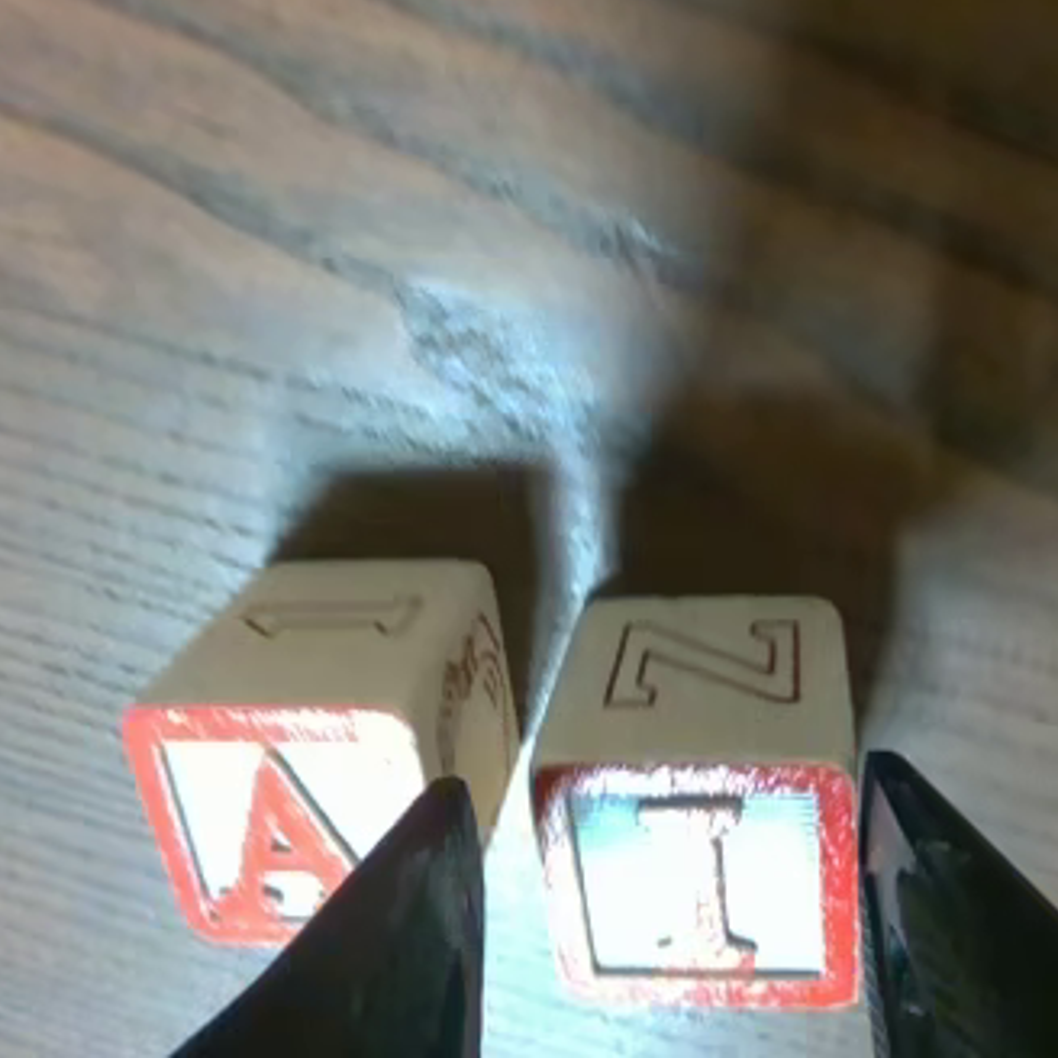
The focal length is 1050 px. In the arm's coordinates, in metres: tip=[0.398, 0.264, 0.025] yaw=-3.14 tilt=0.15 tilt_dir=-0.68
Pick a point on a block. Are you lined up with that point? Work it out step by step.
Block: pixel (333, 701)
Where the gripper would land: (640, 848)
Gap right in the image ≈ -0.029 m
Gap up in the image ≈ 0.012 m
Image right, in the arm's axes = (cos(yaw), sin(yaw)) = (cos(-3.14), sin(-3.14)) = (-1.000, -0.002)
Image up, in the arm's axes = (-sin(yaw), cos(yaw)) = (0.002, -1.000)
Move = gap right × image right + gap up × image up = -0.029 × (-1.000, -0.002) + 0.012 × (0.002, -1.000) = (0.029, -0.012) m
Goal = tip + move = (0.398, 0.264) + (0.029, -0.012) = (0.427, 0.252) m
Length of the move = √(0.029² + (-0.012)²) = 0.031 m
Lined up (within 0.02 m)? 0.031 ≥ 0.02, so no
